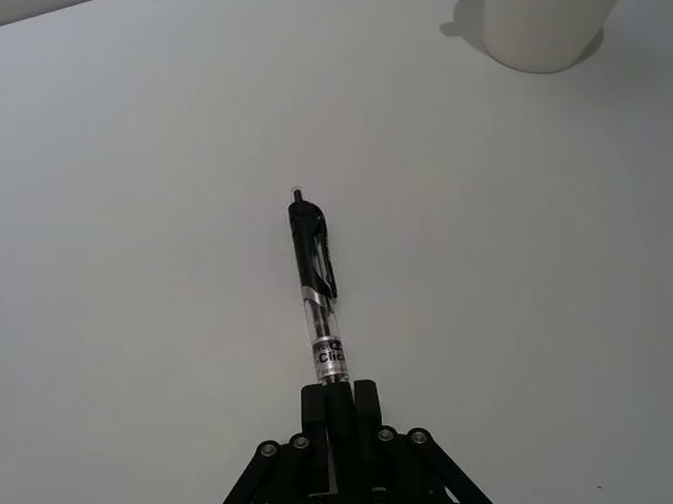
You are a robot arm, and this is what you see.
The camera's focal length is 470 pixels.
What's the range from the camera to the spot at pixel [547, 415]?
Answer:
178 millimetres
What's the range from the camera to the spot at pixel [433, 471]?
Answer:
139 millimetres
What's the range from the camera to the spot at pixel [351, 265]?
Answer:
207 millimetres
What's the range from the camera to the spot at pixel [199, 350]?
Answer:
186 millimetres
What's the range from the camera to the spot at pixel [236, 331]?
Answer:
191 millimetres
